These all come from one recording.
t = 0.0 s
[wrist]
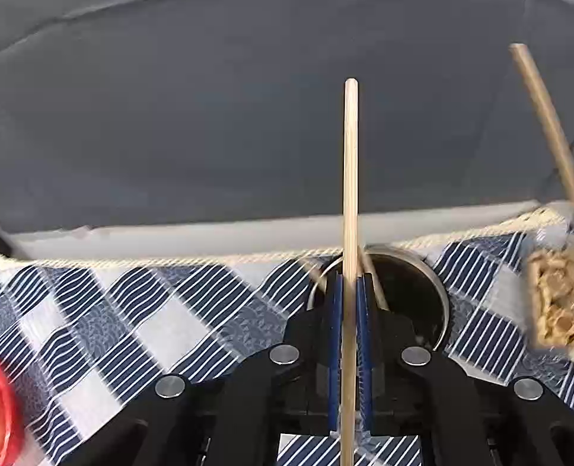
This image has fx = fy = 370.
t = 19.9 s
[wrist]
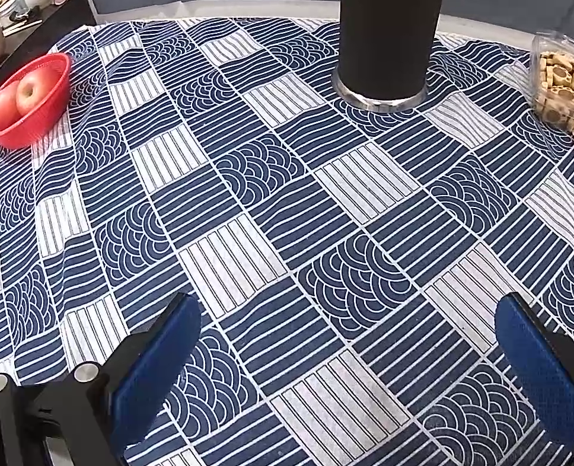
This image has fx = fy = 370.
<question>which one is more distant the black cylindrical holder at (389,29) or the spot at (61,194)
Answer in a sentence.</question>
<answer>My answer is the spot at (61,194).</answer>
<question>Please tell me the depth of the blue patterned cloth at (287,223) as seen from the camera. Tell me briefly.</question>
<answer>Roughly 32.2 cm.</answer>
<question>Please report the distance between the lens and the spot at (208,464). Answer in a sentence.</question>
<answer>The spot at (208,464) sits about 22.9 cm away.</answer>
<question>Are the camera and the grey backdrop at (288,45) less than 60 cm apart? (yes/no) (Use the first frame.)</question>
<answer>Yes.</answer>
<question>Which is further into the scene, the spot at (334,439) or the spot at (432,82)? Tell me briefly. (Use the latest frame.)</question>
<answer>Farther: the spot at (432,82)</answer>
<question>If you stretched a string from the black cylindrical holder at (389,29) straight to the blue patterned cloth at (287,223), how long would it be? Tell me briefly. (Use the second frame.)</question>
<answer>roughly 20.5 cm</answer>
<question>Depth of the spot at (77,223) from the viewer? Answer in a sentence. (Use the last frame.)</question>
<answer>It's 34.5 cm away.</answer>
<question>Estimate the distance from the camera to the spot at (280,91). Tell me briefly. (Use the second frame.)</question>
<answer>Close to 40.9 cm.</answer>
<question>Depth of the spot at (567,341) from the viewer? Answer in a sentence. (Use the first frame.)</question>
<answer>Its depth is about 31.2 cm.</answer>
